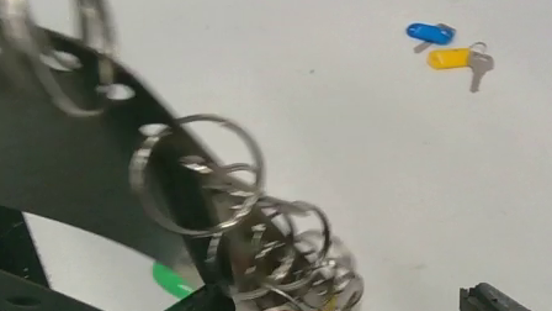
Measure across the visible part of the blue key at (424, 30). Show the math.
Actual size ≈ 4.7 cm
Endpoints: (407, 28), (453, 36)
Apparent size = √((453 - 407)² + (36 - 28)²) = 47 px
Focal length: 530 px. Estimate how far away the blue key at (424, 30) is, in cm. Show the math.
Depth = focal length × actual size / apparent size = 530 × 4.7 / 47 = 53.0 cm
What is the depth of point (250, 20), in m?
0.553
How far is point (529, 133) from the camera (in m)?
0.459
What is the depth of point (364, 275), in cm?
38.0
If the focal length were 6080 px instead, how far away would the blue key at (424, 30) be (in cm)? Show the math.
Depth = focal length × actual size / apparent size = 6080 × 4.7 / 47 = 608.0 cm
